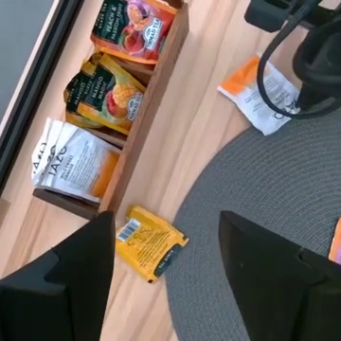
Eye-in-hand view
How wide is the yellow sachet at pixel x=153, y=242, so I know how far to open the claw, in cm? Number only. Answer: 6.1
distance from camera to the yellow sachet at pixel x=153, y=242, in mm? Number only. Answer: 329
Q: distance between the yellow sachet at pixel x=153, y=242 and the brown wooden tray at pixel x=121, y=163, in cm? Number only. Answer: 9.4
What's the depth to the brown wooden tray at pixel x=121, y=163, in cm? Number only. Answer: 30.2
